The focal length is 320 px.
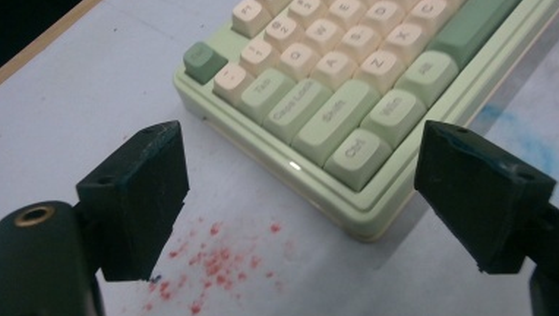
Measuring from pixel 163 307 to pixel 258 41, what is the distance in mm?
138

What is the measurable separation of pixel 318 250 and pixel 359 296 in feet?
0.080

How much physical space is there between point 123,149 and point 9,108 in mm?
293

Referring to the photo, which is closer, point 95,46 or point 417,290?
point 417,290

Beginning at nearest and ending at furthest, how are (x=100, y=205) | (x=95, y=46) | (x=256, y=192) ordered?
(x=100, y=205) < (x=256, y=192) < (x=95, y=46)

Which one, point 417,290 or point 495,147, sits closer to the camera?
point 495,147

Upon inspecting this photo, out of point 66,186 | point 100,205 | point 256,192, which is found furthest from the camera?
point 66,186

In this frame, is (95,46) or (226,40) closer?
(226,40)

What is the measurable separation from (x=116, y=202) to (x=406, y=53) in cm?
12.7

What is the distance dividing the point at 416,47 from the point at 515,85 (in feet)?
0.169

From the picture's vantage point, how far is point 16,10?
1286 millimetres

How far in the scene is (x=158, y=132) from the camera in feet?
0.316

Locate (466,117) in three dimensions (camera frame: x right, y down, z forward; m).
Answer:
(0.079, -0.017, 0.132)

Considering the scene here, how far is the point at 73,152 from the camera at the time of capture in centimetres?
22.8

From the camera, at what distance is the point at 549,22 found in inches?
5.85

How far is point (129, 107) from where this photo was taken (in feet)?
0.767

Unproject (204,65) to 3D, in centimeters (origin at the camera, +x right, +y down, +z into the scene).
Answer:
(-4.0, -4.9, 16.9)

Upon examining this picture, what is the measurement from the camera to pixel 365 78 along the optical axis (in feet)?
0.456

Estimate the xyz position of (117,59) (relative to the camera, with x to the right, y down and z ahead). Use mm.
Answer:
(-138, -85, 274)

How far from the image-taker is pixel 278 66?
160mm

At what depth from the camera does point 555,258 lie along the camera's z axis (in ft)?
0.205

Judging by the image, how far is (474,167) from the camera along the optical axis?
0.256ft
